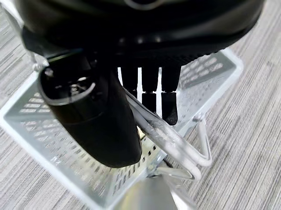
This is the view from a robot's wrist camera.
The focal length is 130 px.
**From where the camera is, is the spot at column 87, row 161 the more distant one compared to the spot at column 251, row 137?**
no

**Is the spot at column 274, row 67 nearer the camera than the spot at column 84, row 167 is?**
no

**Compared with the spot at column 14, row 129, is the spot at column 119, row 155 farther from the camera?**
no

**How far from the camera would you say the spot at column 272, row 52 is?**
0.689 metres

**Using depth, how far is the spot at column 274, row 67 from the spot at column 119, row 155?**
0.934 metres

